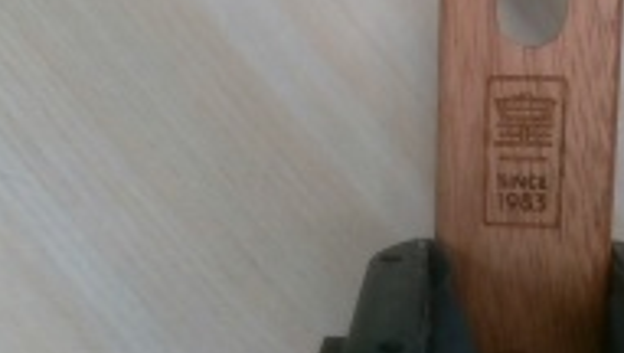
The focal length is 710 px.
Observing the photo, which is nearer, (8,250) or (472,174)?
(472,174)

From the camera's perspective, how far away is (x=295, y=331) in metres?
0.14

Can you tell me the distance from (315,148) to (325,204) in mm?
10

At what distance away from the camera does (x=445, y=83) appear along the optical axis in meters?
0.09

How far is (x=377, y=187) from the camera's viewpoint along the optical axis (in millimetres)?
132

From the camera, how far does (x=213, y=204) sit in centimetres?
14.1

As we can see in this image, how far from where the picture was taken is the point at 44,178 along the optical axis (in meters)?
0.15

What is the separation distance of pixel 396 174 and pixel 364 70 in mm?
20

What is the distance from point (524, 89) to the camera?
8.7cm

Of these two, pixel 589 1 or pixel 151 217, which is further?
pixel 151 217

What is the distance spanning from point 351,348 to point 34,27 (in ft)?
0.35

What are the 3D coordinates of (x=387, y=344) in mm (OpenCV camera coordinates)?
(8, 18, 73)

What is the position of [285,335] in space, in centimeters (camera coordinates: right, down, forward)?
(-0.5, 3.0, 13.6)

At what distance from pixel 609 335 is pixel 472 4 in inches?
1.81

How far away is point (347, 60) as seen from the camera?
0.443 ft

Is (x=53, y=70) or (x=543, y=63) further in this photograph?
(x=53, y=70)

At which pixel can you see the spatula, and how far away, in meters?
[527, 102], 0.087 meters

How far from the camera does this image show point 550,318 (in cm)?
8.6
